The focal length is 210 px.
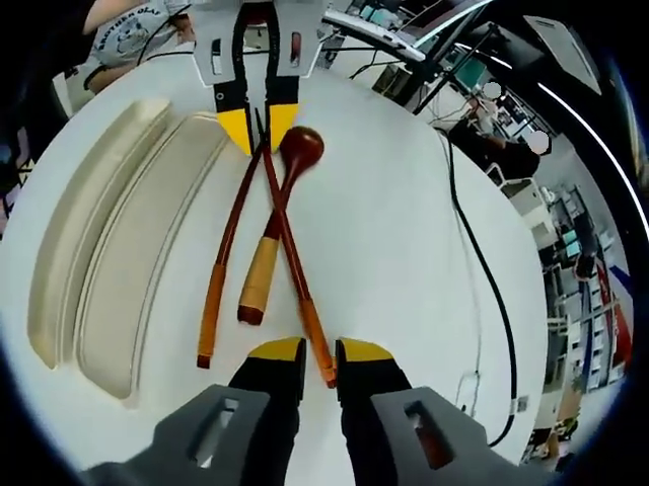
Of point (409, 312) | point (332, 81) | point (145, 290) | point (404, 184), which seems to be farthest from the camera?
point (332, 81)

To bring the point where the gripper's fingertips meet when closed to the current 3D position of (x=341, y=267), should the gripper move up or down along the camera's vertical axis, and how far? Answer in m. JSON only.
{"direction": "up", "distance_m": 0.037}

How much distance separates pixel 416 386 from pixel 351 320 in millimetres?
86

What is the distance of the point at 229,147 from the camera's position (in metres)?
0.158

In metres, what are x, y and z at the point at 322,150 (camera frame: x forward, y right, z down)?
(0.183, 0.002, -0.085)

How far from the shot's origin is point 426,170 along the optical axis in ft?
0.857

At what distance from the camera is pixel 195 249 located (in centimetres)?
11.9

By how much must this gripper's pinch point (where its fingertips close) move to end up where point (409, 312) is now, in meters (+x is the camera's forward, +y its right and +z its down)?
(0.031, 0.061, 0.002)

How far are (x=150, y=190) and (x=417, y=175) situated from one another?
0.930 feet

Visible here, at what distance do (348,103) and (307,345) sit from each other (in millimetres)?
305

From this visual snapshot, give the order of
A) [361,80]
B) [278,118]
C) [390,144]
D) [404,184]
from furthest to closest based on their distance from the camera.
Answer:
[361,80]
[390,144]
[404,184]
[278,118]

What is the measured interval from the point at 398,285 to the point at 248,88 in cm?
27.5

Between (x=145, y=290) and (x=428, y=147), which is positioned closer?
(x=145, y=290)

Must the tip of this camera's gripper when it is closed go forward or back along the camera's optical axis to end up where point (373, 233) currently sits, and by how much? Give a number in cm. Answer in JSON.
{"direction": "forward", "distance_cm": 4.8}

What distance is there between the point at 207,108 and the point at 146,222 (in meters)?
0.139

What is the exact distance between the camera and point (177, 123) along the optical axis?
14.8cm

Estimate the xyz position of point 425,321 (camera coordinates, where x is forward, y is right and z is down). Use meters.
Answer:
(0.161, 0.090, 0.068)

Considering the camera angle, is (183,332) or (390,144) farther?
(390,144)

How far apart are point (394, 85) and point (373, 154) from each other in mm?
2253

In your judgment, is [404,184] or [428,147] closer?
[404,184]

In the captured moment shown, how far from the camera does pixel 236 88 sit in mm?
105

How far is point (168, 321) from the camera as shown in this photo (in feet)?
0.314

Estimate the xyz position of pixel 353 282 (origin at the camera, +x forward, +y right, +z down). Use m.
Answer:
(0.151, 0.023, 0.029)

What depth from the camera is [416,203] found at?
8.59 inches

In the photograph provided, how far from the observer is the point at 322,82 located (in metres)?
0.270

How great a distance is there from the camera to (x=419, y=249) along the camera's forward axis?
0.191 meters

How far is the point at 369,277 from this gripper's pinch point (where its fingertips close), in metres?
0.049
